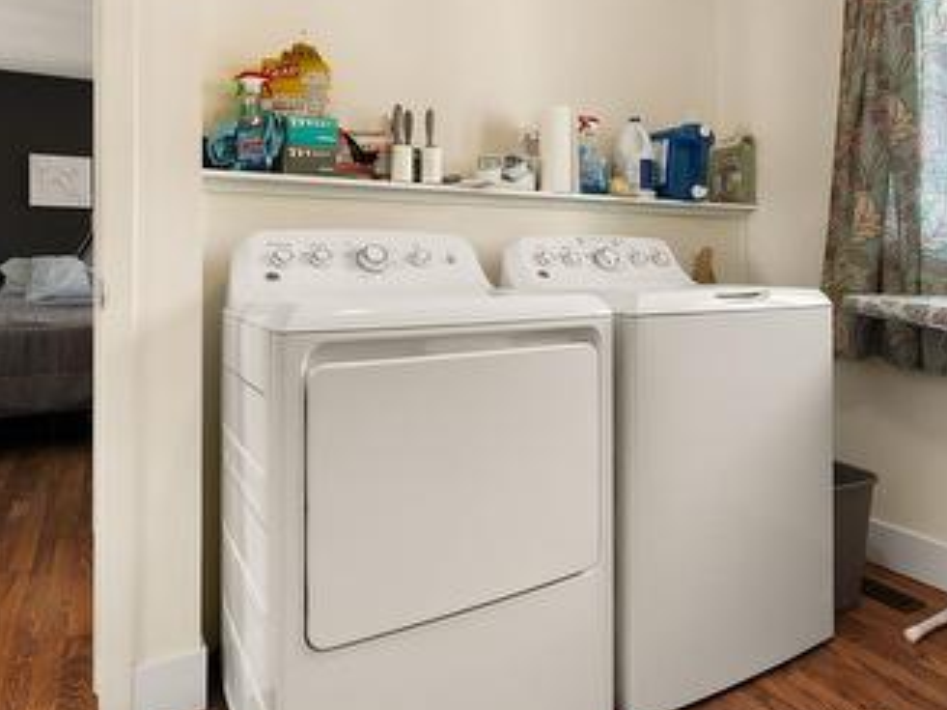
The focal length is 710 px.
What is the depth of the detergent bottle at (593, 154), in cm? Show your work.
Opposite edges: (591, 114), (593, 194)
Physical size ≈ 27.3 cm
Apparent size = √((593 − 591)² + (194 − 114)²) = 80 px
Depth = focal length × physical size ÷ apparent size = 710 × 27.3 ÷ 80 = 242.3 cm
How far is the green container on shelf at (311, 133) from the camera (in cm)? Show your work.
Opposite edges: (284, 132), (339, 135)
Physical size ≈ 14.3 cm
Apparent size = √((339 − 284)² + (135 − 132)²) = 55 px
Depth = focal length × physical size ÷ apparent size = 710 × 14.3 ÷ 55 = 184.6 cm
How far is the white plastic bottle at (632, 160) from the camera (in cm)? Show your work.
Opposite edges: (634, 116), (636, 195)
Physical size ≈ 28.1 cm
Apparent size = √((636 − 634)² + (195 − 116)²) = 79 px
Depth = focal length × physical size ÷ apparent size = 710 × 28.1 ÷ 79 = 252.5 cm
